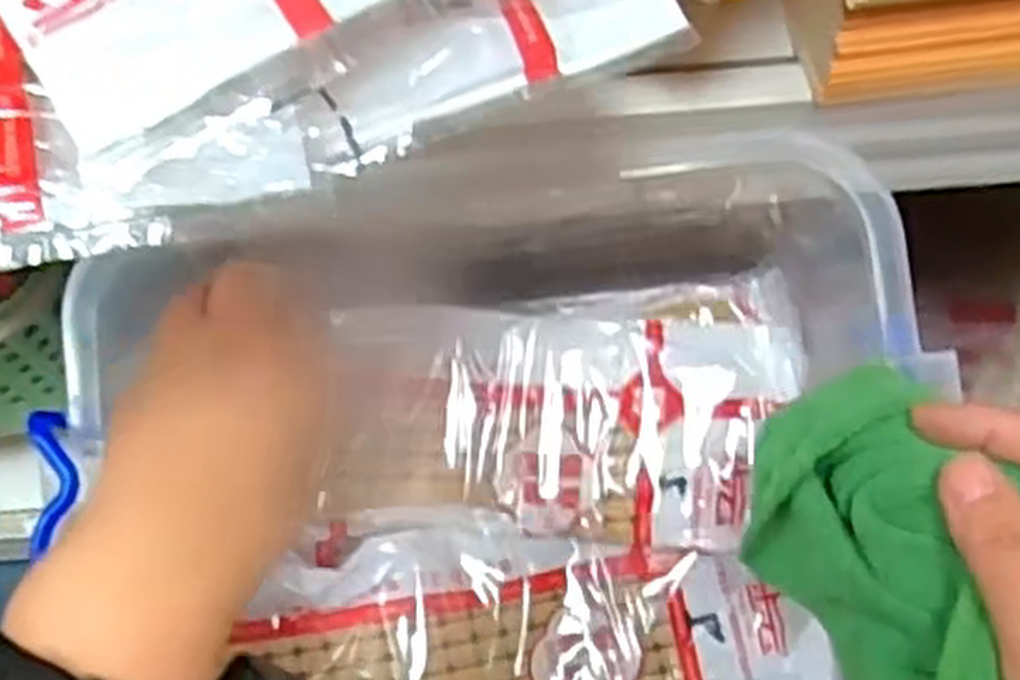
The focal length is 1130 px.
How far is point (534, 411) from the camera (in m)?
0.489
